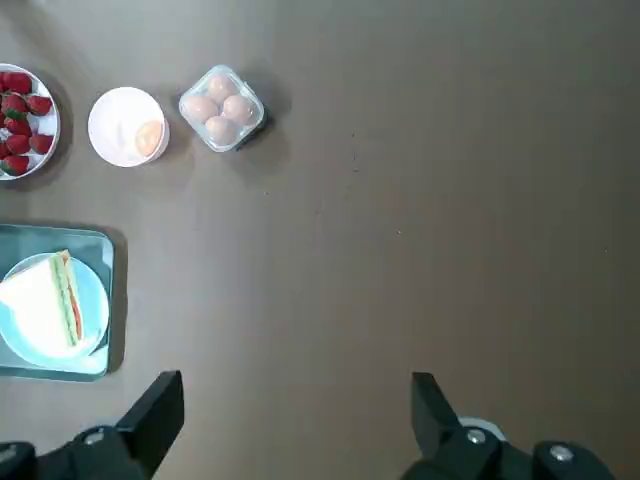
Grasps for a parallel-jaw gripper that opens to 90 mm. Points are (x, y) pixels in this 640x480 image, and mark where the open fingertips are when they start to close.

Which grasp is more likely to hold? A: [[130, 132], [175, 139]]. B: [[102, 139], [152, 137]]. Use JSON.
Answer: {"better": "A", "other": "too_narrow"}

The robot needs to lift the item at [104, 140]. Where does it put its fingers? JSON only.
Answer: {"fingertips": [[128, 128], [174, 150]]}

